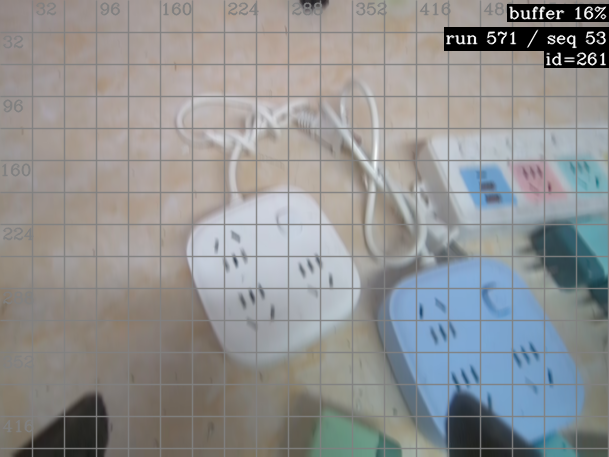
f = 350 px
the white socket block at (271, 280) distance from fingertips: 126 mm
